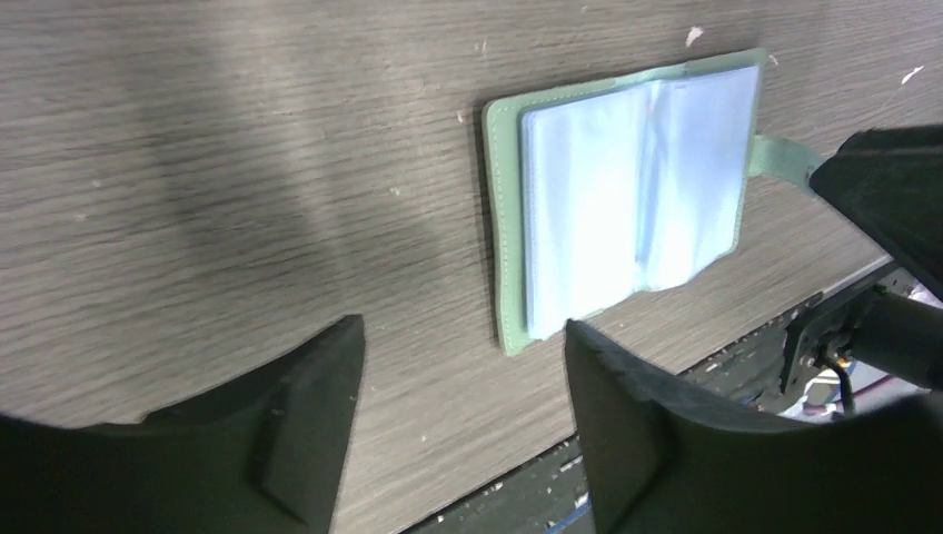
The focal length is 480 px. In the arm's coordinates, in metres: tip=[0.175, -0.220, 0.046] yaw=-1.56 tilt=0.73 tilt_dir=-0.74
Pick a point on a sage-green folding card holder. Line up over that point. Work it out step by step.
Sage-green folding card holder: pixel (781, 160)
Spot straight below the gripper: (415, 291)
Offset right in the picture ≈ 0.201 m
Offset up in the picture ≈ 0.036 m
Picture right, in the arm's axes = (cos(yaw), sin(yaw)) = (cos(-1.56), sin(-1.56)) = (0.011, -1.000)
Picture up, in the arm's axes = (-sin(yaw), cos(yaw)) = (1.000, 0.011)
Move = offset right * picture right + offset up * picture up = 0.201 * (0.011, -1.000) + 0.036 * (1.000, 0.011) = (0.038, -0.201) m
New position = tip + move = (0.175, -0.220) + (0.038, -0.201) = (0.213, -0.421) m
Distance to move = sqrt(0.038^2 + (-0.201)^2) = 0.205 m
Lined up already (within 0.02 m)? 0.205 >= 0.02, so no
